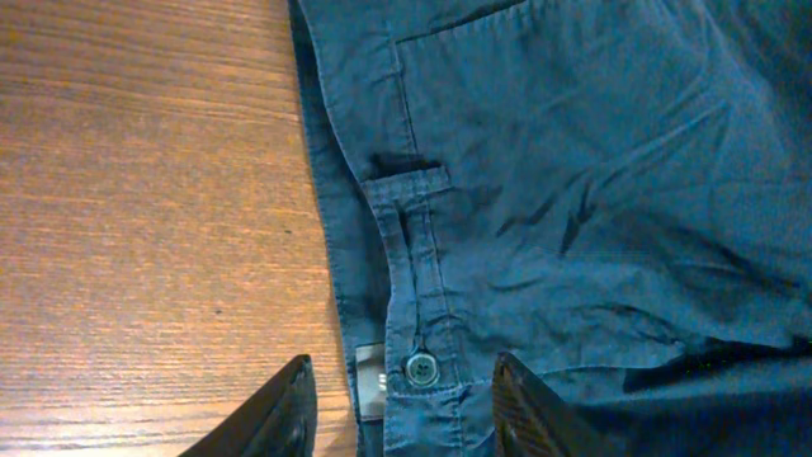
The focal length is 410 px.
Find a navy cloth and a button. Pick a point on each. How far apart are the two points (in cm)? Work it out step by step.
Navy cloth: pixel (560, 141), depth ≈ 23.5 cm
Button: pixel (421, 363), depth ≈ 21.5 cm
Difference across the image ≈ 14.4 cm
Depth difference = 23.5 - 21.5 = 2.0 cm
Straight-line distance = sqrt(difference across the image^2 + depth difference^2) = sqrt(14.4^2 + 2.0^2) = 14.5 cm
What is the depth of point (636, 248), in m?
0.24
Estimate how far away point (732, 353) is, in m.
0.25
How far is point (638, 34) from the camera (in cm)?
23.6
